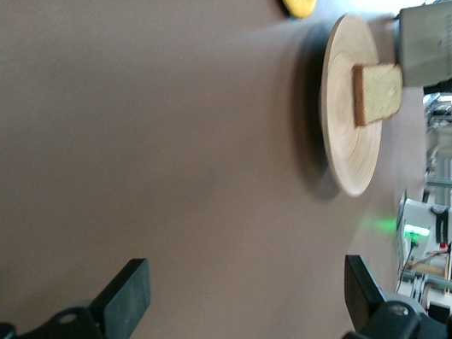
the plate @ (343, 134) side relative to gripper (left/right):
Right
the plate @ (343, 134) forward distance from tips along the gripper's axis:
42 centimetres
